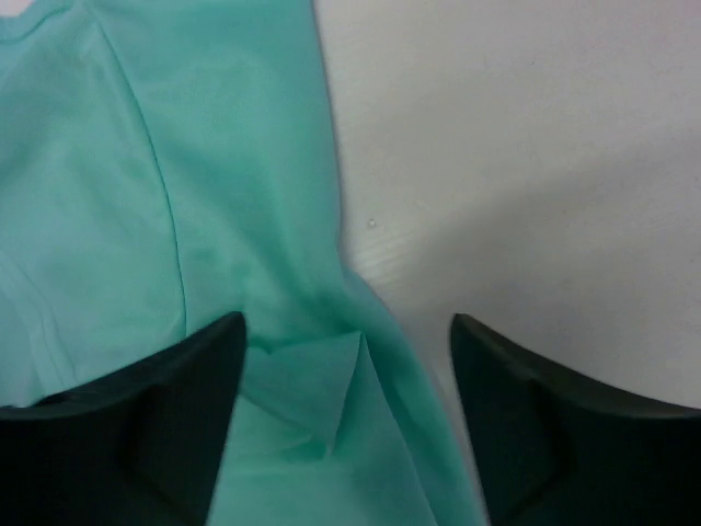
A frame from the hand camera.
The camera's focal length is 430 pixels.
range to the shirt @ 220,174 from gripper tips ... 95mm.
